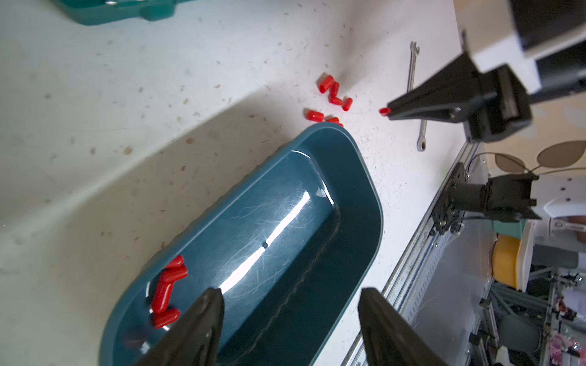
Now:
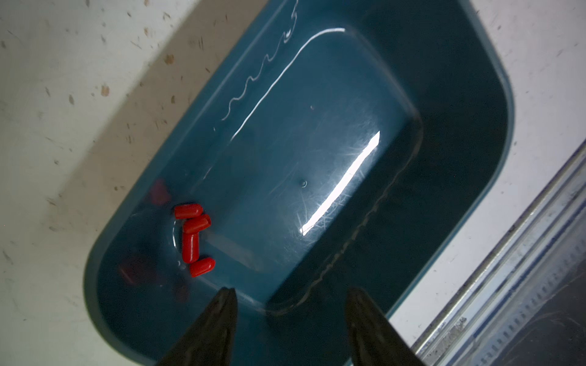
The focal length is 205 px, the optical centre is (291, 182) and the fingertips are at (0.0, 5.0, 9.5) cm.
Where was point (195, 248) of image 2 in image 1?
[167, 298]
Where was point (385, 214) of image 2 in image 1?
[316, 273]
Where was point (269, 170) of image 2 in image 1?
[242, 233]
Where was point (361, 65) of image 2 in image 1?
[310, 173]
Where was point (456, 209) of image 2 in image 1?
[357, 271]
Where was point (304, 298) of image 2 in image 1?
[252, 347]
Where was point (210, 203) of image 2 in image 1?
[190, 256]
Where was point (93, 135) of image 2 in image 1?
[101, 183]
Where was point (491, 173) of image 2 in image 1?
[374, 249]
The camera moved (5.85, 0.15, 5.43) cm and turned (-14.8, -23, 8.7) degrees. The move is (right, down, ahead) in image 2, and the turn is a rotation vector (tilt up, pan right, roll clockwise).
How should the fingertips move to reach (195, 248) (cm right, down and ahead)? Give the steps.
Same point in image 1: (167, 298)
Lens distortion: small
With the camera's turn undone = (167, 298) rotated by (14.8, 23, -8.7) degrees = (279, 234)
Disparity in x = 279 - 195 = 84 px
Pixels from centre = 279 - 291 = -12 px
Depth = (focal length * move right - pixels from centre * move ahead) / disparity = (205 * 5.85 - (-12) * 5.43) / 84 = (1199.25 - (-65.16)) / 84 = 1264.41 / 84 = 15.1 cm
Right of the camera ≈ -7.1 cm
Down from the camera ≈ 4.6 cm
From the fingertips = (right, down, depth) - fingertips = (-7.1, 4.6, 15.1) - (0.0, 5.0, 9.5) = (-7.1, -0.4, 5.6) cm
Would the fingertips close on that exact spot? no
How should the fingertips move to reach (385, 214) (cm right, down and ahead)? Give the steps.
Same point in image 1: (316, 273)
Lens distortion: small
With the camera's turn undone = (316, 273) rotated by (14.8, 23, -8.7) degrees = (414, 212)
Disparity in x = 414 - 385 = 29 px
Pixels from centre = 414 - 291 = 123 px
Depth = (focal length * move right - pixels from centre * move ahead) / disparity = (205 * 5.85 - 123 * 5.43) / 29 = (1199.25 - 667.89) / 29 = 531.36 / 29 = 18.3 cm
Right of the camera ≈ 8.4 cm
Down from the camera ≈ 2.7 cm
From the fingertips = (right, down, depth) - fingertips = (8.4, 2.7, 18.3) - (0.0, 5.0, 9.5) = (8.4, -2.3, 8.8) cm
Would the fingertips close on that exact spot? no
